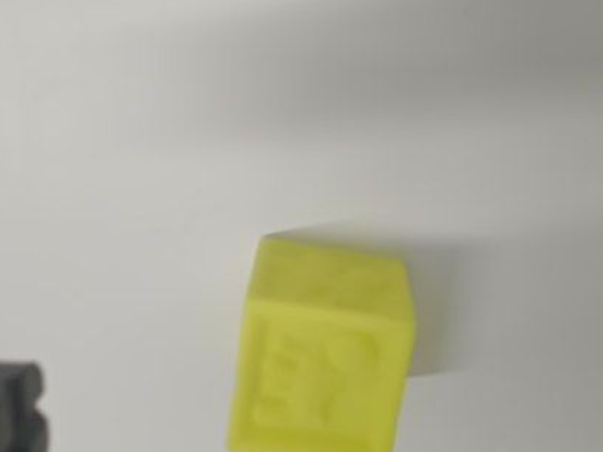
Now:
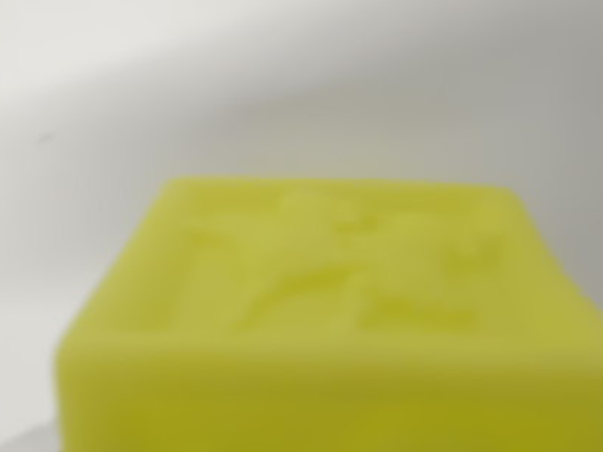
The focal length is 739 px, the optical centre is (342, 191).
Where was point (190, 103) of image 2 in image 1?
[241, 222]
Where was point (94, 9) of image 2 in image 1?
[196, 168]
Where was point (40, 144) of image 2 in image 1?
[154, 235]
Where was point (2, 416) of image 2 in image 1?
[103, 386]
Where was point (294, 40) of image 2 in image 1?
[303, 196]
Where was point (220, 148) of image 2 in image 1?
[254, 248]
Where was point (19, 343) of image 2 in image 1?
[121, 344]
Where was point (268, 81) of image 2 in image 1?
[286, 215]
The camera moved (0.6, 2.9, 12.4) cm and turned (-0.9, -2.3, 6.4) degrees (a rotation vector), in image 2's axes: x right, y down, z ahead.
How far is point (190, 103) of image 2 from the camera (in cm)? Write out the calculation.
Same point in image 1: (241, 222)
Lens distortion: small
Corrected for the turn = (241, 222) rotated by (0.9, 2.3, -6.4) degrees = (274, 220)
Shift in y = 220 − 103 = 117 px
Pixels from centre = 220 − 191 = 29 px
Depth = (focal length × move down − pixels from centre × move ahead) / shift = (739 × 2.9 − 29 × 12.4) / 117 = (2143.1 − 359.6) / 117 = 1783.5 / 117 = 15.2 cm
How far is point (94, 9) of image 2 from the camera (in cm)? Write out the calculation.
Same point in image 1: (196, 168)
Lens distortion: small
Corrected for the turn = (196, 168) rotated by (0.9, 2.3, -6.4) degrees = (224, 171)
Shift in y = 171 − 9 = 162 px
Pixels from centre = 171 − 191 = -20 px
Depth = (focal length × move down − pixels from centre × move ahead) / shift = (739 × 2.9 − (-20) × 12.4) / 162 = (2143.1 − (-248)) / 162 = 2391.1 / 162 = 14.8 cm
